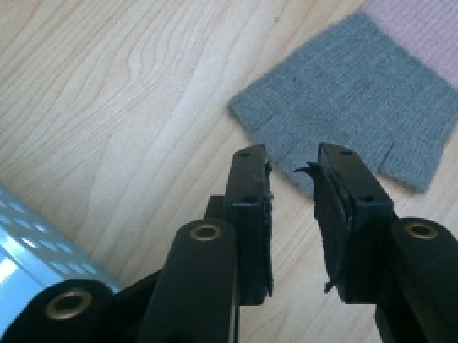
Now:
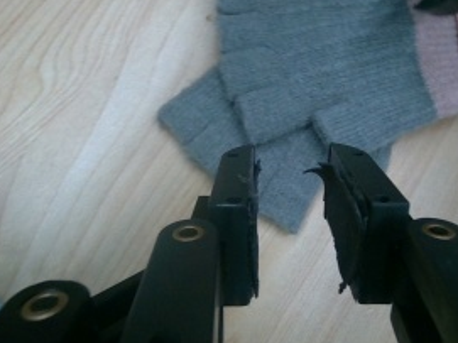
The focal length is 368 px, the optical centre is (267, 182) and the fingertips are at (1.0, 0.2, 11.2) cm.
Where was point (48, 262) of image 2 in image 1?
[128, 228]
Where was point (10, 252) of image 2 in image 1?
[98, 217]
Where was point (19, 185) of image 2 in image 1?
[107, 159]
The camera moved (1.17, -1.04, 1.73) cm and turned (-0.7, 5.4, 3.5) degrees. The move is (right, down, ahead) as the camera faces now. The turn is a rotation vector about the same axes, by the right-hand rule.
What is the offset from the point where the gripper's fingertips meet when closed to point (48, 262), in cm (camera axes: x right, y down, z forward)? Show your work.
In image 1: (128, 228)
Lens distortion: small
With the camera's turn undone = (128, 228) rotated by (0.7, -5.4, -3.5) degrees = (90, 235)
Parallax in x = 90 - 48 = 42 px
Pixels from centre = 90 - 267 = -177 px
Depth = (focal length * move right - pixels from centre * move ahead) / parallax = (368 * 1.17 - (-177) * 1.73) / 42 = (430.56 - (-306.21)) / 42 = 736.77 / 42 = 17.5 cm
Right of the camera = (x - centre x) * depth / focal length = (48 - 267) * 17.5 / 368 = -10.4 cm
Down from the camera = (y - centre y) * depth / focal length = (262 - 182) * 17.5 / 368 = 3.8 cm
Offset = (right, down, depth) - fingertips = (-10.4, 3.8, 17.5) - (1.0, 0.2, 11.2) = (-11.4, 3.6, 6.3) cm
Between the fingers? no
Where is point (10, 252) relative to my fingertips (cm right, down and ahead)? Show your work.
In image 1: (98, 217)
Lens distortion: small
With the camera's turn undone = (98, 217) rotated by (0.7, -5.4, -3.5) degrees = (57, 226)
Parallax in x = 57 - 10 = 47 px
Pixels from centre = 57 - 267 = -210 px
Depth = (focal length * move right - pixels from centre * move ahead) / parallax = (368 * 1.17 - (-210) * 1.73) / 47 = (430.56 - (-363.3)) / 47 = 793.86 / 47 = 16.9 cm
Right of the camera = (x - centre x) * depth / focal length = (10 - 267) * 16.9 / 368 = -11.8 cm
Down from the camera = (y - centre y) * depth / focal length = (252 - 182) * 16.9 / 368 = 3.2 cm
Offset = (right, down, depth) - fingertips = (-11.8, 3.2, 16.9) - (1.0, 0.2, 11.2) = (-12.8, 3.0, 5.7) cm
Between the fingers? no
